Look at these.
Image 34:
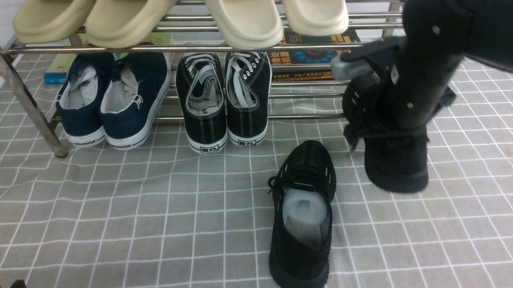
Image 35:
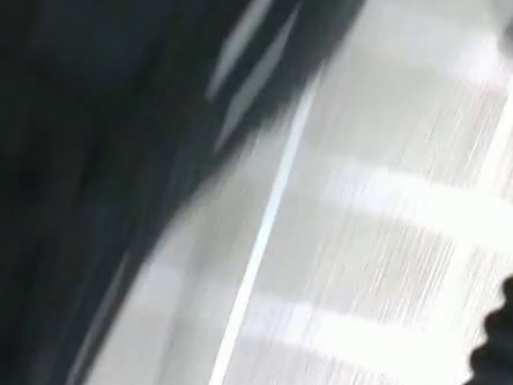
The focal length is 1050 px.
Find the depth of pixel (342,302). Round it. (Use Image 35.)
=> In camera coordinates, pixel (342,302) has a depth of 0.25 meters.
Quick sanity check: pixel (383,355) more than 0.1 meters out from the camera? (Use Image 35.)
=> Yes.
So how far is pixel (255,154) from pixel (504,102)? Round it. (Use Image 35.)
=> The vector from pixel (255,154) to pixel (504,102) has a length of 0.06 meters.
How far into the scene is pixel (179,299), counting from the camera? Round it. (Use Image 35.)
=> The depth of pixel (179,299) is 0.25 meters.
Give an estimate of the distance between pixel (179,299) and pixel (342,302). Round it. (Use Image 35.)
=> From pixel (179,299) to pixel (342,302) it is 0.04 meters.
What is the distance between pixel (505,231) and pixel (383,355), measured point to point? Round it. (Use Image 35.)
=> Going straight from pixel (505,231) to pixel (383,355) covers 0.04 meters.
